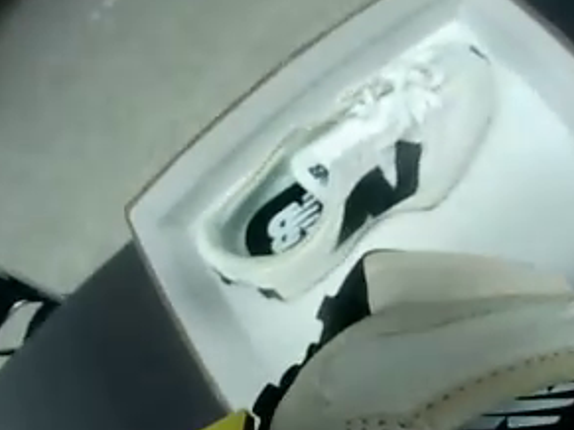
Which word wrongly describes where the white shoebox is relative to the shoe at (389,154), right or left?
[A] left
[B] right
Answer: [A] left
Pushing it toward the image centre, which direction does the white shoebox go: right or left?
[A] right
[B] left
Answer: [B] left
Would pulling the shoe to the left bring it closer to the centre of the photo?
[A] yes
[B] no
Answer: [A] yes
